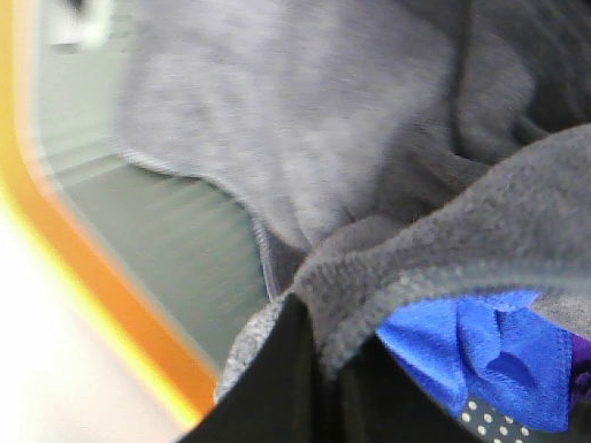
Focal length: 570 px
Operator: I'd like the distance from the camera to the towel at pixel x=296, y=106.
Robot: 10.3 inches
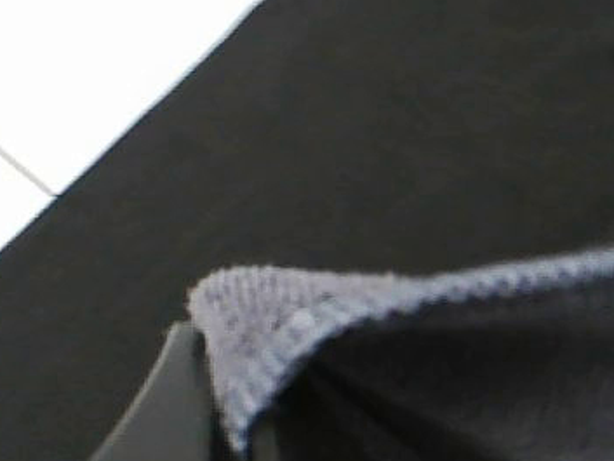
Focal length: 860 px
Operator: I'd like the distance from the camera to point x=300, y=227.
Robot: 34.1 inches
